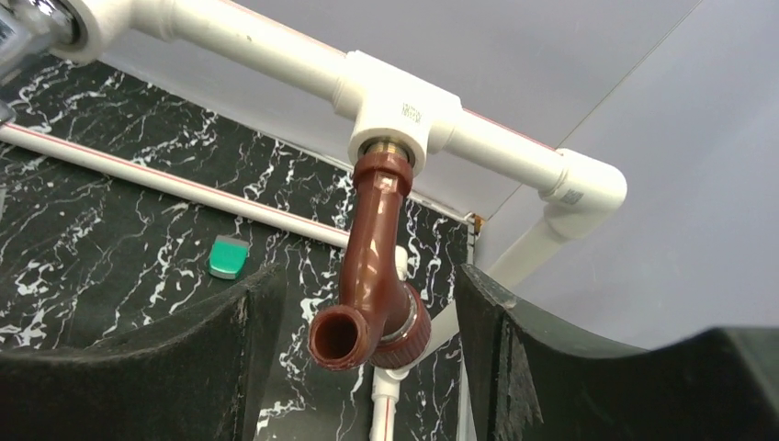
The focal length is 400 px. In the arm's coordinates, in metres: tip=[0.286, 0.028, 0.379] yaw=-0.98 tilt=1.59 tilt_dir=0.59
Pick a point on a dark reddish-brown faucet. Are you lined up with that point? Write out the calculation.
Dark reddish-brown faucet: at (371, 330)
Where the gripper would land if lowered vertically: (369, 271)
Error right in the image: about 0.002 m
Error up in the image: about -0.022 m
Image right, in the arm's axes = (cos(yaw), sin(yaw)) = (cos(-0.98), sin(-0.98)) = (0.557, -0.830)
Image up, in the arm's axes = (-sin(yaw), cos(yaw)) = (0.830, 0.557)
Move = error right * image right + error up * image up = 0.002 * (0.557, -0.830) + (-0.022) * (0.830, 0.557) = (-0.017, -0.014) m
New position = tip + move = (0.286, 0.028) + (-0.017, -0.014) = (0.269, 0.014) m
Distance to move = sqrt((-0.017)^2 + (-0.014)^2) = 0.022 m
Lined up (within 0.02 m)? 0.022 >= 0.02, so no
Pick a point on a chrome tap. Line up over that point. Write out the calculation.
Chrome tap: at (36, 20)
Where the gripper would land if lowered vertically: (369, 271)
Error right in the image: about -0.134 m
Error up in the image: about 0.066 m
Image right, in the arm's axes = (cos(yaw), sin(yaw)) = (cos(-0.98), sin(-0.98)) = (0.557, -0.830)
Image up, in the arm's axes = (-sin(yaw), cos(yaw)) = (0.830, 0.557)
Move = error right * image right + error up * image up = -0.134 * (0.557, -0.830) + 0.066 * (0.830, 0.557) = (-0.020, 0.148) m
New position = tip + move = (0.286, 0.028) + (-0.020, 0.148) = (0.266, 0.176) m
Distance to move = sqrt((-0.020)^2 + 0.148^2) = 0.149 m
Already lined up (within 0.02 m)? 0.149 >= 0.02, so no
